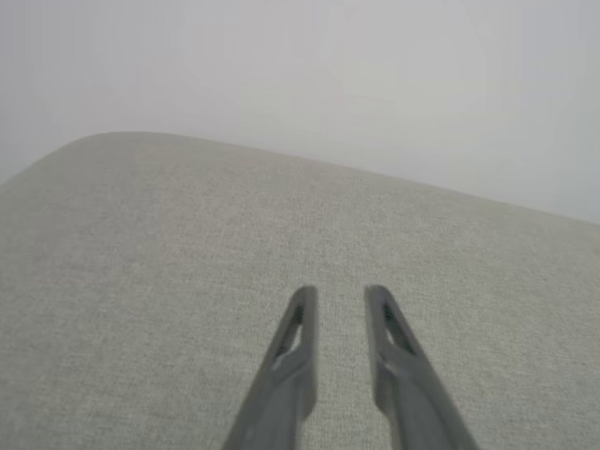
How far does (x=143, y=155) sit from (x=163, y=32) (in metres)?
0.251

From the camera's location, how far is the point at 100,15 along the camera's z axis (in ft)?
1.903

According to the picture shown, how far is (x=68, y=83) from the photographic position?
64.2 cm

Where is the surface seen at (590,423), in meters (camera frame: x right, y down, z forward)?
(0.167, 0.115, 0.209)

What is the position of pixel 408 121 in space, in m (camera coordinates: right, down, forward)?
(0.164, -0.159, 0.601)

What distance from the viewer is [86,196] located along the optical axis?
13.84 inches

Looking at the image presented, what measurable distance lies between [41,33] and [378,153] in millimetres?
520

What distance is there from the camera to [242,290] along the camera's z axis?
264mm

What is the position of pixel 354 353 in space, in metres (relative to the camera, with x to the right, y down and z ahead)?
(0.032, 0.075, 0.231)

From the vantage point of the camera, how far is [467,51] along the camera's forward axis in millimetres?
537

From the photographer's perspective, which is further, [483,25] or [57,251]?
[483,25]

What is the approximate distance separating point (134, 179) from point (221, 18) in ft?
0.990

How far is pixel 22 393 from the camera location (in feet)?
0.650

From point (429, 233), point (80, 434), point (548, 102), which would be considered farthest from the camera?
point (548, 102)

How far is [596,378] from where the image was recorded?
0.235 metres

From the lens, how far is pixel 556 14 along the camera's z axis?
0.494 metres

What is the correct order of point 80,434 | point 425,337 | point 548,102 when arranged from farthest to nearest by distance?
1. point 548,102
2. point 425,337
3. point 80,434

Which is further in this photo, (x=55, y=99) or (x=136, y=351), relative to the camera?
(x=55, y=99)

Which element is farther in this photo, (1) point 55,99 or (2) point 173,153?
(1) point 55,99

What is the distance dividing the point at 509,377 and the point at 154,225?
0.885 ft

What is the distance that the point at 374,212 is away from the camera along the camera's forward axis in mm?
368

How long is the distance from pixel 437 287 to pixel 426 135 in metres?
0.385

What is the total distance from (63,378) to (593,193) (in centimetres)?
75.7
